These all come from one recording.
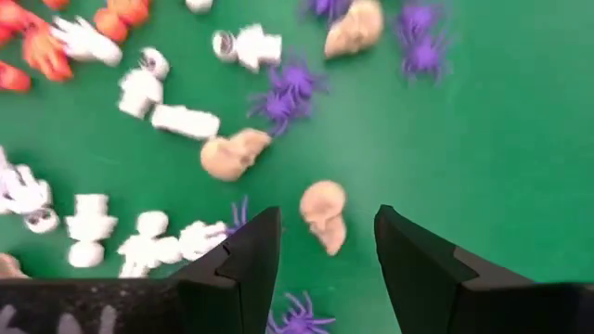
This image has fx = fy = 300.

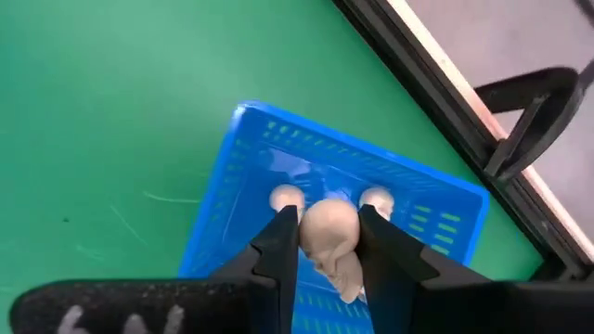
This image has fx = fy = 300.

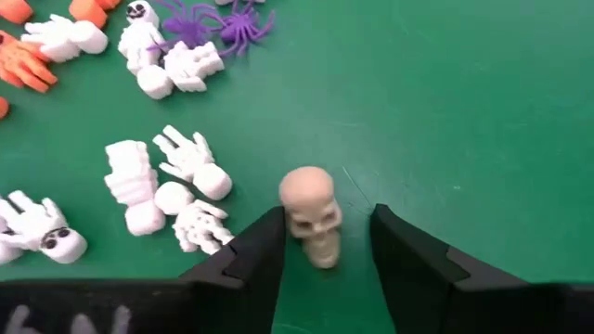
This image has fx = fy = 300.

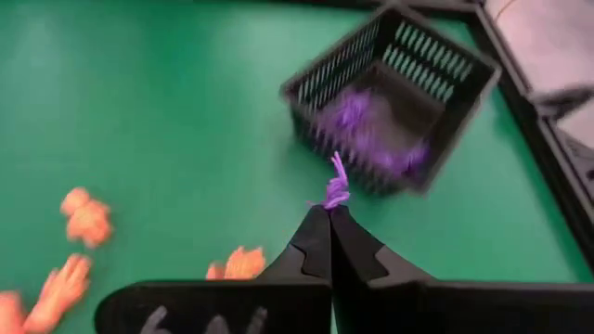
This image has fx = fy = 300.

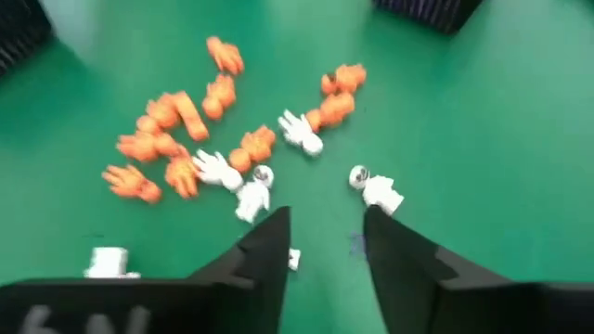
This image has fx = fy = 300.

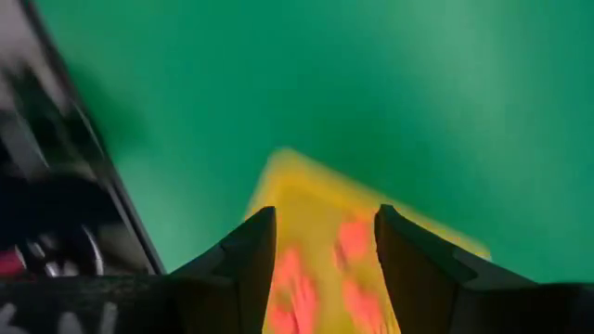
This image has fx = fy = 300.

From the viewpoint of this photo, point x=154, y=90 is 0.223 metres away.
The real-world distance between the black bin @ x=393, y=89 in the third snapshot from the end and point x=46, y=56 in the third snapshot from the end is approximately 0.307 metres.
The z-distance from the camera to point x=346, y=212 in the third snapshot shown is 0.106 metres.
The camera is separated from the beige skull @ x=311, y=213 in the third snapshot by 0.096 metres.
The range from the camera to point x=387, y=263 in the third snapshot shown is 0.092 metres.
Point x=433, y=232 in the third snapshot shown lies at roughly 0.101 metres from the camera.
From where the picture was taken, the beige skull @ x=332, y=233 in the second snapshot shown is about 0.098 metres away.
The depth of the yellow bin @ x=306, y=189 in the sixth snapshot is 0.198 metres.
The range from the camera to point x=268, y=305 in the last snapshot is 0.216 metres.
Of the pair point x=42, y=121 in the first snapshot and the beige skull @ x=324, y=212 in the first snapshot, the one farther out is point x=42, y=121 in the first snapshot.
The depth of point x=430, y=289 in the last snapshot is 0.070 metres.
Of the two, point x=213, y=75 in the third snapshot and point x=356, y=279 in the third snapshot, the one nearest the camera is point x=356, y=279 in the third snapshot.
